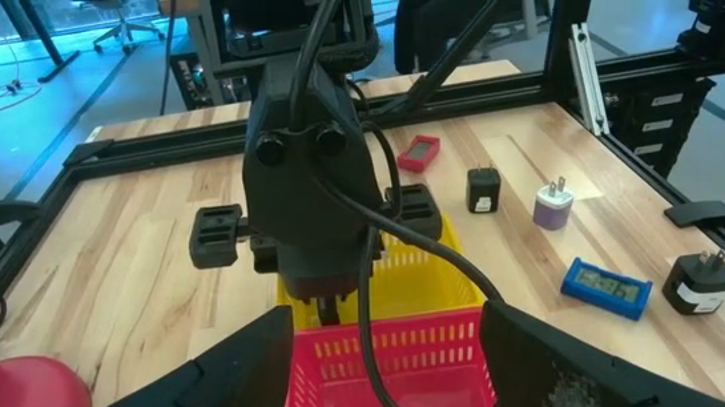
Compared with the blue rectangular digital clock, the jaws are further to the left in the image.
The yellow tray at <419, 286>, compared to the blue rectangular digital clock, appears on the left side in the image.
